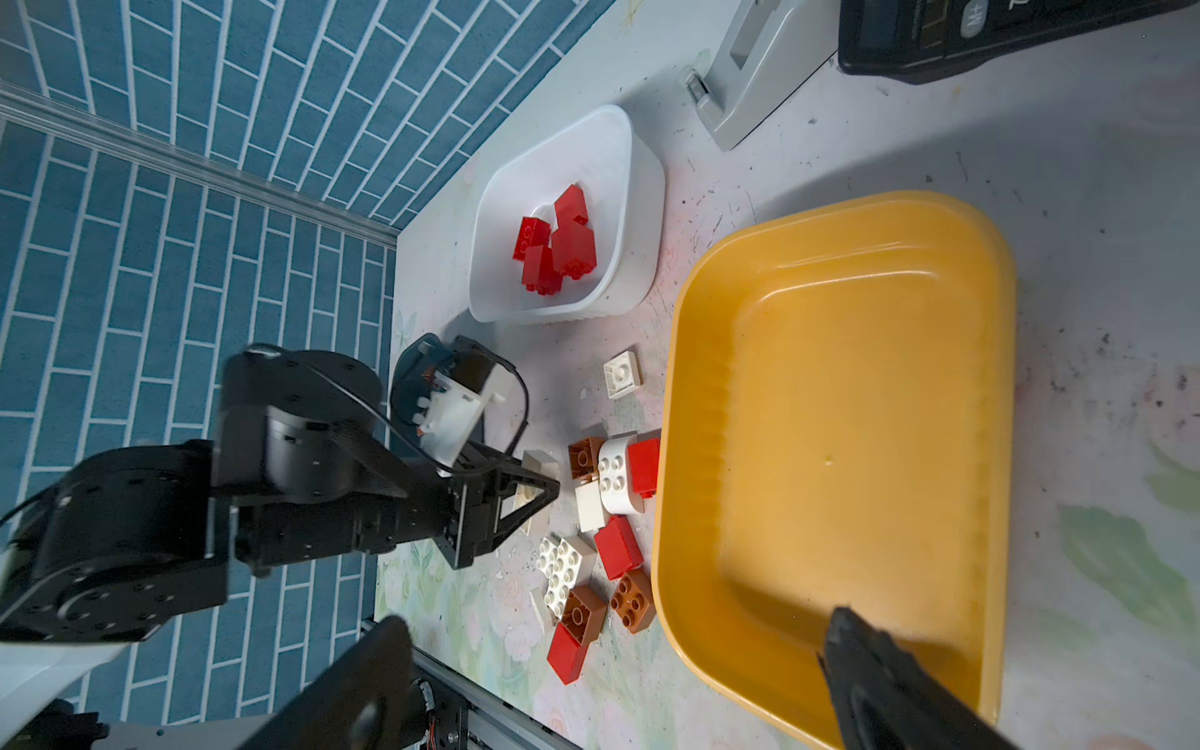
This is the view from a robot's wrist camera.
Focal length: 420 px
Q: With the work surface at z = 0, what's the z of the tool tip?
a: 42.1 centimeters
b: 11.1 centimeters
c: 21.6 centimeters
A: c
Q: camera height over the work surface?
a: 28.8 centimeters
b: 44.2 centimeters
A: a
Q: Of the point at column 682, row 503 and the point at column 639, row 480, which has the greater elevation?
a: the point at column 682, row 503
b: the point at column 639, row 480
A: a
